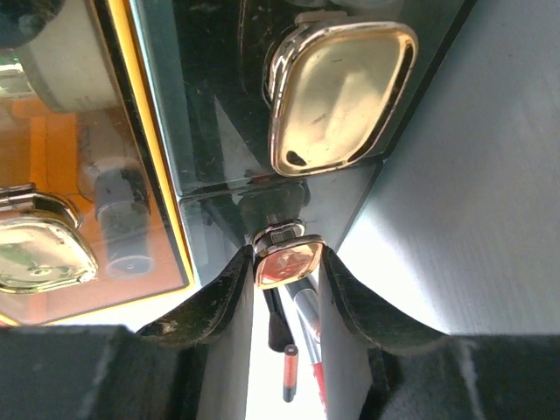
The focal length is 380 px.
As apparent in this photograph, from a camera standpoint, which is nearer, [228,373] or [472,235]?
[228,373]

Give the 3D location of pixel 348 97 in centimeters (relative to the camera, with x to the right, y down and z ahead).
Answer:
(1.3, -2.2, 7.2)

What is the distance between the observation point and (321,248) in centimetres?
14.1

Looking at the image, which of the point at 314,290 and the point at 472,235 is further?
the point at 314,290

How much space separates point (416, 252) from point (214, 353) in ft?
0.29

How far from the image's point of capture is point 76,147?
3.33 inches

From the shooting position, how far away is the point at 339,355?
8.9 cm

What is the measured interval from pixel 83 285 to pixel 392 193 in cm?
11.9

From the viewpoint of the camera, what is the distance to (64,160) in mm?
86

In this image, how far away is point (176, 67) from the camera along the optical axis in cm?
7.1

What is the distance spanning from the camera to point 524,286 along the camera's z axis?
0.09m

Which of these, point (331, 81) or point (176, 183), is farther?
point (176, 183)

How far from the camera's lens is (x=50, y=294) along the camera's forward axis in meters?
0.14

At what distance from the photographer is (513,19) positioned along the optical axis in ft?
0.25

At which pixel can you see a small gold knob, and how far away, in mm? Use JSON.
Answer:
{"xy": [289, 265], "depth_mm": 141}

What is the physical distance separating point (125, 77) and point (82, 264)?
5.5 centimetres

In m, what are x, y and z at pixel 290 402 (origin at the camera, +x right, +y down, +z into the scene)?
(0.013, 0.229, 0.444)

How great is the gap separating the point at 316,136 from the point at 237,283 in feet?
0.16
